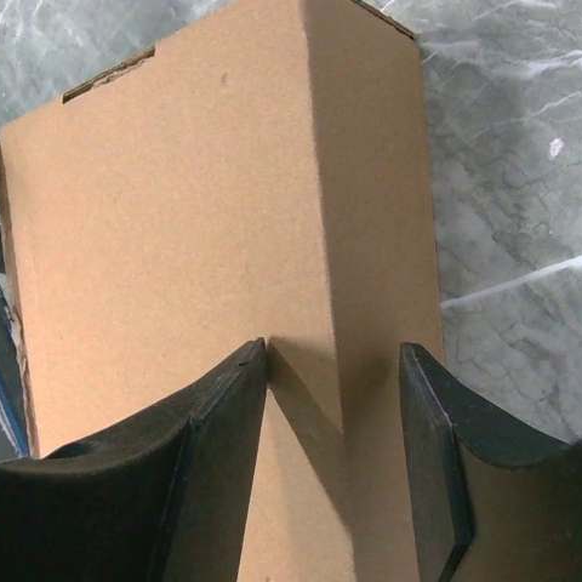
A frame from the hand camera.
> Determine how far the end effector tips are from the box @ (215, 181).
My estimate: 0.060 metres.
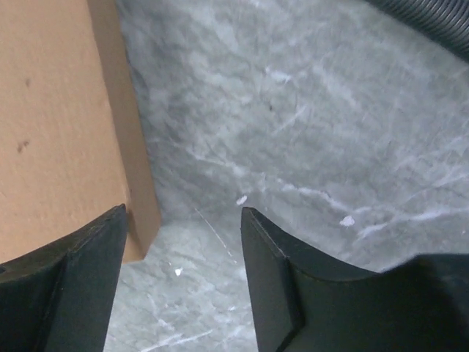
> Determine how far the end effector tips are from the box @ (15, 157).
My estimate: 0.084 metres.
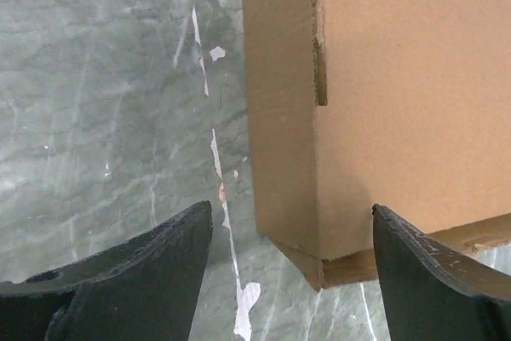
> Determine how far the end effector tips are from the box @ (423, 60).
My estimate: 0.093 metres.
